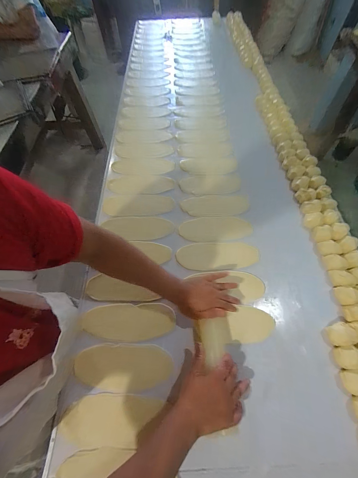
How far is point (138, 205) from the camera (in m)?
0.71
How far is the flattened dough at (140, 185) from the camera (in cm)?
76.3
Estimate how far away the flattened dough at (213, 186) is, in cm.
75.8
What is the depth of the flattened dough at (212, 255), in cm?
62.0
